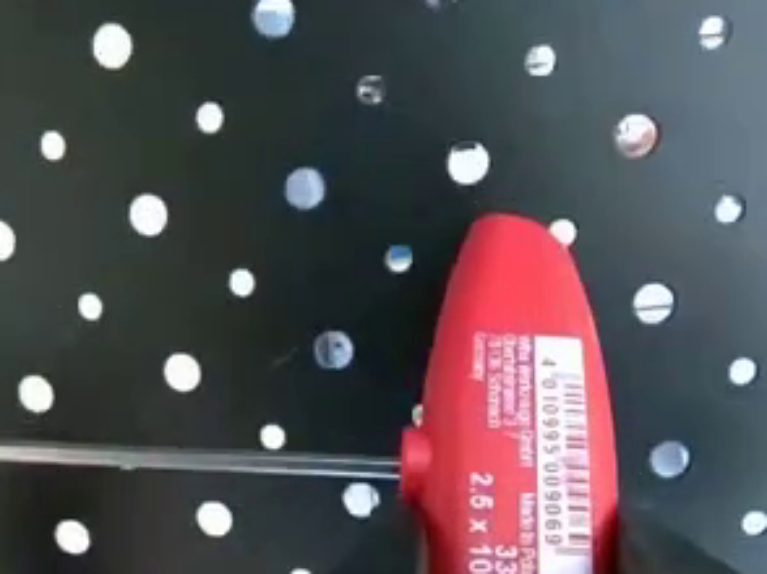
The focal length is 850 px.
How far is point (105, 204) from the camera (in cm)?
13.0
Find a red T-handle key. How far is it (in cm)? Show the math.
Position in the image: (512, 463)
Endpoints: (420, 514), (618, 503)
Span in the image = √((618 − 420)² + (514 − 503)²) = 198 px
True span ≈ 2.3 cm
Distance = focal length × true span / span in the image = 850 × 2.3 / 198 = 9.9 cm
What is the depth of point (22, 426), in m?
0.14
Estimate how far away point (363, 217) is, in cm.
13.0
